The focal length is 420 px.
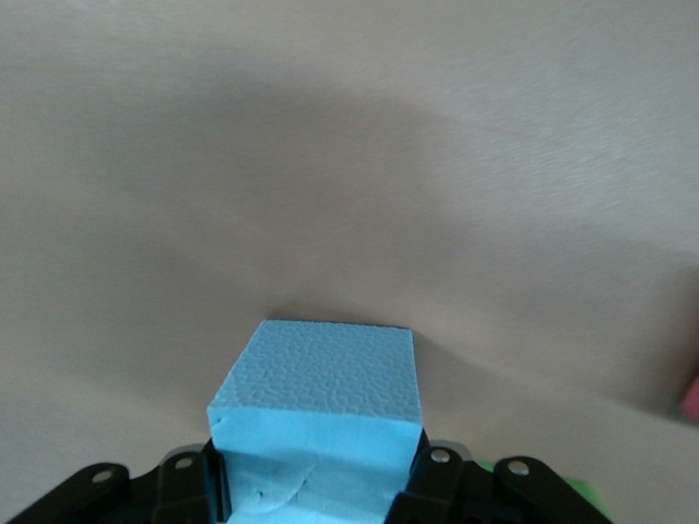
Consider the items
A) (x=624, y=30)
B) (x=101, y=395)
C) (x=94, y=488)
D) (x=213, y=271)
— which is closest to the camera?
(x=94, y=488)

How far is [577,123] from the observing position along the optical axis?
0.459ft

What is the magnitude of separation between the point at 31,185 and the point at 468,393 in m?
0.190

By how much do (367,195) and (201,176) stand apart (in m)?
0.061

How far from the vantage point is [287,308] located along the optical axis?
16.7 cm

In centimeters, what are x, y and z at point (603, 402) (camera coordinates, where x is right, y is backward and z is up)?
(10.2, -17.0, -5.6)

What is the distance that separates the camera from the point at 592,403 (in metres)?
0.170

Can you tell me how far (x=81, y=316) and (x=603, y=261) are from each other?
0.207 m

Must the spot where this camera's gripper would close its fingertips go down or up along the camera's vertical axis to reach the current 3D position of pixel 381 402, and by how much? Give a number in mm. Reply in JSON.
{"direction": "up", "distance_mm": 22}

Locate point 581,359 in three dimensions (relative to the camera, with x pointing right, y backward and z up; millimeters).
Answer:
(90, -165, -38)

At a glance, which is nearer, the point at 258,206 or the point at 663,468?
the point at 258,206

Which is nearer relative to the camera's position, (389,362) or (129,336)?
(389,362)

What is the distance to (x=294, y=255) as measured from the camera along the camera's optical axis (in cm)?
16.1

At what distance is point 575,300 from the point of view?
0.158 m

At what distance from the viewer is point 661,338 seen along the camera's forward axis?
0.160 m

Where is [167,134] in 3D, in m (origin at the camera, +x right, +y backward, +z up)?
(-0.066, -0.150, 0.046)

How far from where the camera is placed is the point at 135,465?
0.643 feet

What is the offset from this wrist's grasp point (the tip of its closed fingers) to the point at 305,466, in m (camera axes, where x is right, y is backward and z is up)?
(-0.002, 0.050, 0.005)

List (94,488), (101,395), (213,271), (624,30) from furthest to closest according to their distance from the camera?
(101,395)
(213,271)
(624,30)
(94,488)

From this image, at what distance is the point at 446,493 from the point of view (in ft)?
0.313

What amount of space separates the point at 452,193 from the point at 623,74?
6.5 cm

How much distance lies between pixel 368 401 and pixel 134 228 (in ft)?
0.367

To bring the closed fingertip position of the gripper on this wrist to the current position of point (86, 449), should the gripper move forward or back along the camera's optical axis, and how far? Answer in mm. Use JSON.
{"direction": "forward", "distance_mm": 32}

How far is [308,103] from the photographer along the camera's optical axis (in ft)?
0.473

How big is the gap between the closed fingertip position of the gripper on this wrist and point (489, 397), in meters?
0.068

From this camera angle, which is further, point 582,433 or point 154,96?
point 582,433

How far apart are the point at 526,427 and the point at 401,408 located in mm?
91
